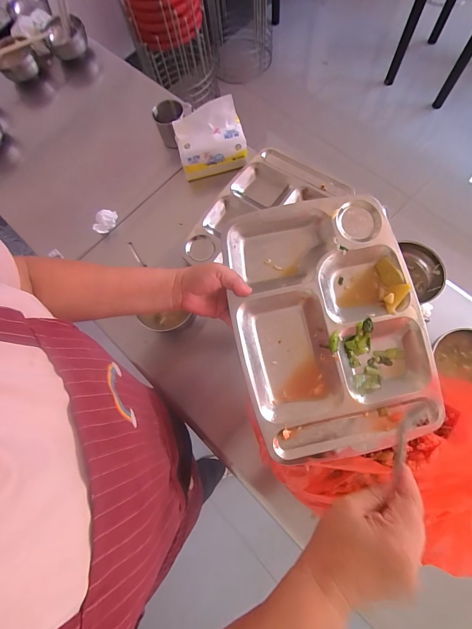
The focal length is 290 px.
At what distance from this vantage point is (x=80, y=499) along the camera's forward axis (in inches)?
7.43

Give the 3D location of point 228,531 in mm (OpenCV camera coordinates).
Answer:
(-27, 814, 1102)

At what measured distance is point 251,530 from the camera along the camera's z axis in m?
1.09

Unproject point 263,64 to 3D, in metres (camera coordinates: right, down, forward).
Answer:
(0.169, -1.540, 1.805)

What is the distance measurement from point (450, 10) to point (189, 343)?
2.57m

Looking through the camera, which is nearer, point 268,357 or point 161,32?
point 268,357

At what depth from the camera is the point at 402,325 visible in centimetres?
41.0

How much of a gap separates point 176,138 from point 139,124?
0.46 m

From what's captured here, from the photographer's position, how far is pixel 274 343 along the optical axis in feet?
1.37

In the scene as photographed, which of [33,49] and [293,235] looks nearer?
[293,235]

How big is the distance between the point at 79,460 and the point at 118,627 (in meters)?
0.11

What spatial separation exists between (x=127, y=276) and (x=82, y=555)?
0.29m

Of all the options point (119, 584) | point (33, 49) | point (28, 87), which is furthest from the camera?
point (28, 87)

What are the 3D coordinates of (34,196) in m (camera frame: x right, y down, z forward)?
(-0.748, -0.439, 1.092)

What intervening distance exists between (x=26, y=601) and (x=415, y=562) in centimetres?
26.4

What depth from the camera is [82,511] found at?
0.19 m

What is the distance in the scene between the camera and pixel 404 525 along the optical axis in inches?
9.33

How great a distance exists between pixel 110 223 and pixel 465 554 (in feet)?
2.75

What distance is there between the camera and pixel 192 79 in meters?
1.71

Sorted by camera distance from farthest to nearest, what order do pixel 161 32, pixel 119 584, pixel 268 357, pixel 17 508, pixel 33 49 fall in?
pixel 161 32
pixel 33 49
pixel 268 357
pixel 119 584
pixel 17 508

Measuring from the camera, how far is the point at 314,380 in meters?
0.41

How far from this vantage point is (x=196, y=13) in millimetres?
1326

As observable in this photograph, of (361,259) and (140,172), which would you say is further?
(140,172)
